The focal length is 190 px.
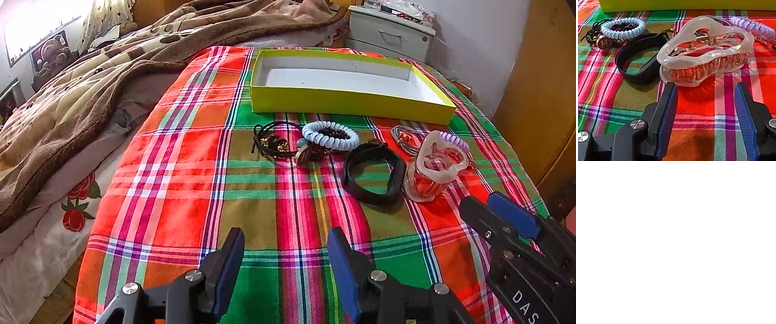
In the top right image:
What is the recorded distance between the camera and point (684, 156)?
136mm

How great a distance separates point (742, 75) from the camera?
0.570 feet

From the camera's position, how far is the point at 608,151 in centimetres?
7.8

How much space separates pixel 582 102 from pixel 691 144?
4.72 inches

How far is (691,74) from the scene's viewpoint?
0.163m

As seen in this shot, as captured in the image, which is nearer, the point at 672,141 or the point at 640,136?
the point at 640,136

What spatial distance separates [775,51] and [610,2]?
0.800 ft

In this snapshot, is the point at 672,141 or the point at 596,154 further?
the point at 672,141

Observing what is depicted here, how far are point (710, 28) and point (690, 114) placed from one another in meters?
0.081

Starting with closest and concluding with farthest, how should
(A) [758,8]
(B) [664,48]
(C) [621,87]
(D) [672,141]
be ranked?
(D) [672,141]
(B) [664,48]
(C) [621,87]
(A) [758,8]

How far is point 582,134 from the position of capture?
0.260 feet

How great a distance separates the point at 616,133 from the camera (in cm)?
8.0

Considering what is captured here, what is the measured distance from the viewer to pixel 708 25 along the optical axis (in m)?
0.170

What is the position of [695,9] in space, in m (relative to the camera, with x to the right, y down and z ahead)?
(0.025, -0.098, 0.248)

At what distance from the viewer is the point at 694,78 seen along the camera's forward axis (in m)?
0.167

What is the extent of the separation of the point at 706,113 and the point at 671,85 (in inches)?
2.05

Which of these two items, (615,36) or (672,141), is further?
(615,36)

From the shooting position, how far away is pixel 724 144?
0.136 metres

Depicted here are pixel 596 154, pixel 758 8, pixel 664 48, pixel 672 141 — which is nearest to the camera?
pixel 596 154

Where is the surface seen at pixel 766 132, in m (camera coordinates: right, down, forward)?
(0.039, 0.025, 0.076)

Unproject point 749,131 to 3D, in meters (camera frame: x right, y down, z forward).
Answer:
(0.032, 0.025, 0.081)

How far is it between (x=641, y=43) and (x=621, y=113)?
0.083m
